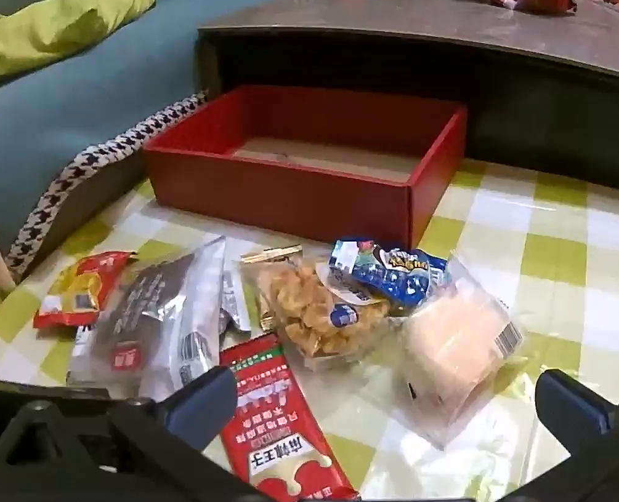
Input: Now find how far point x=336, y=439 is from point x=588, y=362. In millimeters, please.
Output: ~177 mm
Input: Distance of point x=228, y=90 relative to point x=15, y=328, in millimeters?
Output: ~406 mm
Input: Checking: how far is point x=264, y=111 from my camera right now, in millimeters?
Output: ~574 mm
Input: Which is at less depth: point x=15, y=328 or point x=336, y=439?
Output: point x=336, y=439
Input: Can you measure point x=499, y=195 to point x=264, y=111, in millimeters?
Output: ~315 mm
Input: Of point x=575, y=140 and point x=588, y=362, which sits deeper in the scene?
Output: point x=575, y=140
